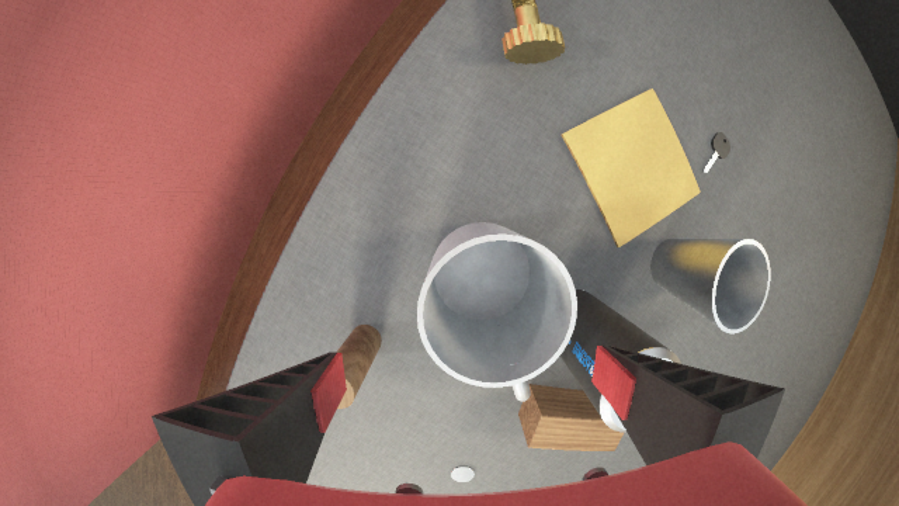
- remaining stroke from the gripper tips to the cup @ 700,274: 2.6 in.
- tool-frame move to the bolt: Right 2.0 in / up 7.4 in / forward 4.0 in.
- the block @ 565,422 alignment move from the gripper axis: Right 3.3 in / down 4.0 in.
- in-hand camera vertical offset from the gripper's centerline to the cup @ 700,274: Up 0.9 in.
